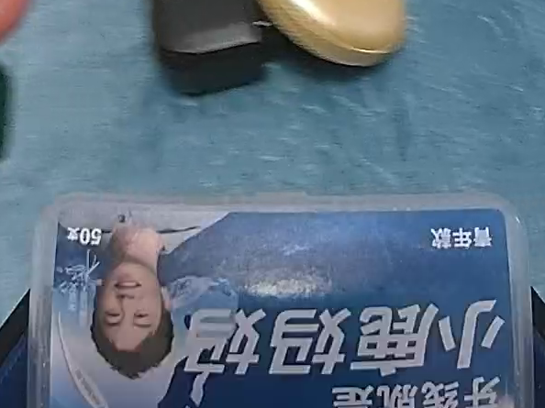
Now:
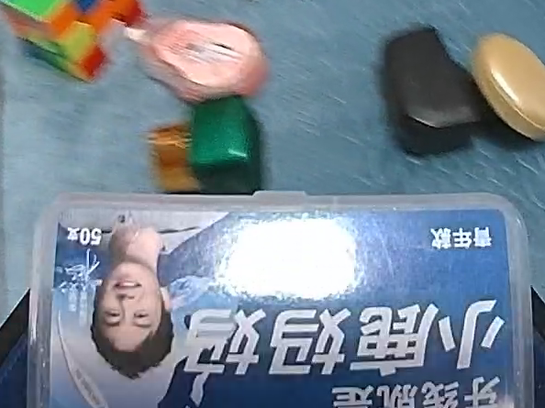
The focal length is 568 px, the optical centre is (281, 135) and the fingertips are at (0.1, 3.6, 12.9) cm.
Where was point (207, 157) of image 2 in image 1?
out of view
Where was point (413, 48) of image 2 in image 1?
out of view
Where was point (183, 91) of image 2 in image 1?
out of view
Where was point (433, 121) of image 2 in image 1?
[198, 48]
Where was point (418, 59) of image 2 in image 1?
out of view
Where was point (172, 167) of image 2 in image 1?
out of view
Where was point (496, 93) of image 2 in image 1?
[284, 8]
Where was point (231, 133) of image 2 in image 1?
out of view
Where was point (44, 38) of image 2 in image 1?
out of view
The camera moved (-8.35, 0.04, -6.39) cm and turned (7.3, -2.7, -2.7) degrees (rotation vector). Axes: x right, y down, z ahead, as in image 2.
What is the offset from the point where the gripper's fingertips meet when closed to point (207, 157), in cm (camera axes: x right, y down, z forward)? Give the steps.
In image 1: out of view, so can't triangulate
Estimated depth ~ 22.6 cm
Right of the camera = (x - centre x) * depth / focal length = (207 - 281) * 22.6 / 568 = -2.9 cm
Down from the camera = (y - centre y) * depth / focal length = (157 - 135) * 22.6 / 568 = 0.9 cm
From the fingertips = (right, down, depth) - fingertips = (-2.9, 0.9, 22.6) - (0.1, 3.6, 12.9) = (-3.0, -2.7, 9.7) cm
Is that point where the fingertips would close? no
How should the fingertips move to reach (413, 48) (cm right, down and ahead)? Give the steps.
In image 1: out of view, so can't triangulate
Estimated depth ~ 25.9 cm
Right of the camera ~ 6.2 cm
Down from the camera ~ -4.1 cm
From the fingertips = (right, down, depth) - fingertips = (6.2, -4.1, 25.9) - (0.1, 3.6, 12.9) = (6.1, -7.7, 13.0) cm
Is that point where the fingertips would close? no
